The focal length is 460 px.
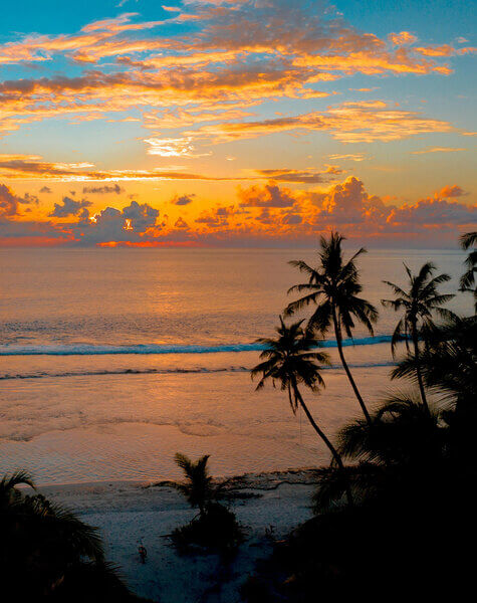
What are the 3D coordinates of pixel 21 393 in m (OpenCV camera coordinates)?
(-19.54, 8.28, 41.34)

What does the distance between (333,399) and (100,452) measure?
20060 mm

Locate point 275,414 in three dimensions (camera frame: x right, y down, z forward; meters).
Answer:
(2.95, 8.98, 36.47)

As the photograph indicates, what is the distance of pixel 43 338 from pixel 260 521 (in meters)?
54.6

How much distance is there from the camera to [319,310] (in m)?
23.2

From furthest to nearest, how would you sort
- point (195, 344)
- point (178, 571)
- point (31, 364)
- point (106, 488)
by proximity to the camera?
1. point (195, 344)
2. point (31, 364)
3. point (106, 488)
4. point (178, 571)

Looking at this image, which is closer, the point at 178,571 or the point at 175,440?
the point at 178,571

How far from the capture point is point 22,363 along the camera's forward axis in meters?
52.8

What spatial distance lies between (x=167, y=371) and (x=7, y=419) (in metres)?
18.9

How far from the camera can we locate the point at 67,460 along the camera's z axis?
91.4 feet

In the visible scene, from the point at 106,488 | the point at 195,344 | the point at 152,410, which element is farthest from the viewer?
the point at 195,344

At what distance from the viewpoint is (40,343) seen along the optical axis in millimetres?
62750

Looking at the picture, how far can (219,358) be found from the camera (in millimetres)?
57344

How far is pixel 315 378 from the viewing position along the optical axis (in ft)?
72.9

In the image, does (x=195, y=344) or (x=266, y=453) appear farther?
(x=195, y=344)

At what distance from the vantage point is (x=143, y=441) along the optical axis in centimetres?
3091

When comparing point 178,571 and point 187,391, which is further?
point 187,391

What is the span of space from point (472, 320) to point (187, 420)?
22.6 meters

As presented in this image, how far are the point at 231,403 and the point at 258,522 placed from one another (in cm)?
1994

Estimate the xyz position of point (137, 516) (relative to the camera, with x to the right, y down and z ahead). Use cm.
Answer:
(-455, 961, 2058)

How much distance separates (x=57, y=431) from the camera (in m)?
32.5

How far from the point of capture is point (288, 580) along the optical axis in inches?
506

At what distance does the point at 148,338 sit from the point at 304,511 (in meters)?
50.4
